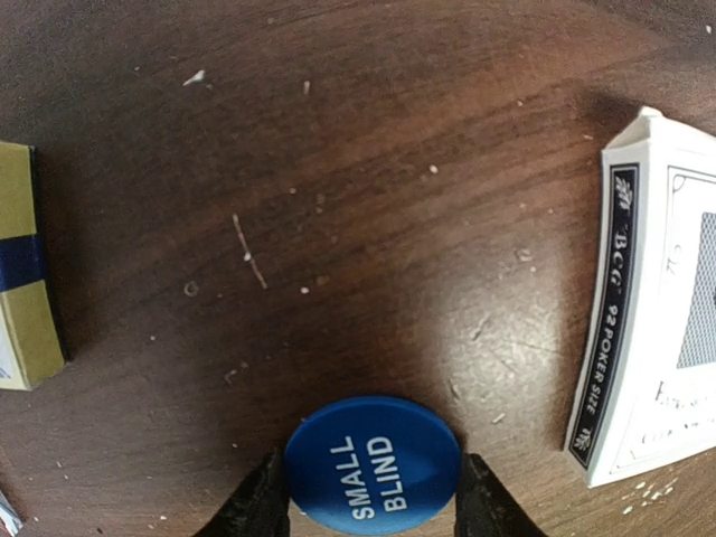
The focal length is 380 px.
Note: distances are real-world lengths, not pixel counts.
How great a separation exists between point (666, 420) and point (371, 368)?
0.271 feet

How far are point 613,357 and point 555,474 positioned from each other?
49 millimetres

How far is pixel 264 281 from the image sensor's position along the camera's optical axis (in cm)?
8.4

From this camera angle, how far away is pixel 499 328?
88mm

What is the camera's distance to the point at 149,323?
0.280 ft

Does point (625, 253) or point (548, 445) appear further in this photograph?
point (548, 445)

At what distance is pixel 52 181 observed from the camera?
0.251ft

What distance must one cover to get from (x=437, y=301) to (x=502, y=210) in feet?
0.085

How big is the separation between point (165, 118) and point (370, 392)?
84mm

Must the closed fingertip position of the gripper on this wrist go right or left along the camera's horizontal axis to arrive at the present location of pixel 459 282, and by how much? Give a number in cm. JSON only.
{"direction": "right", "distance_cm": 2.0}

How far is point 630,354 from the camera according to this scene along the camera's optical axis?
7.1 centimetres

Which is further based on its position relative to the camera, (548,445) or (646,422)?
(548,445)

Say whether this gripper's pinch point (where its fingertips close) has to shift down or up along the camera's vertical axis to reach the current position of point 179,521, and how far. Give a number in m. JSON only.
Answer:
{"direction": "down", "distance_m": 0.030}

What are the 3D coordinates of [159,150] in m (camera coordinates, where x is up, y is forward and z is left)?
(0.031, 0.077, 0.049)

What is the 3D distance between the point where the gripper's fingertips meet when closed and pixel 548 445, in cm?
5.3

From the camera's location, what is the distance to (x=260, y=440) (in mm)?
93

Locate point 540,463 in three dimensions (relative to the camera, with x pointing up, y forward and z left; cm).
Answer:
(-5.6, 9.8, -5.3)

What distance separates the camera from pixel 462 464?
0.285 ft

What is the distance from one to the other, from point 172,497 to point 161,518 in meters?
0.015

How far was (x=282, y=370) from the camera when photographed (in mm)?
89

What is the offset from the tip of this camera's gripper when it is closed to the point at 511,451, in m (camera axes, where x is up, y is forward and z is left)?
(0.003, 0.003, -0.041)

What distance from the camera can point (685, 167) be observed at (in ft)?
0.203

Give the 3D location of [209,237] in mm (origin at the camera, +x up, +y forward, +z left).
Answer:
(10, 82, 36)

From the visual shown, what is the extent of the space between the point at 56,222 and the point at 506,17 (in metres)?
0.129

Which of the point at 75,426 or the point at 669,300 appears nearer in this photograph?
the point at 669,300
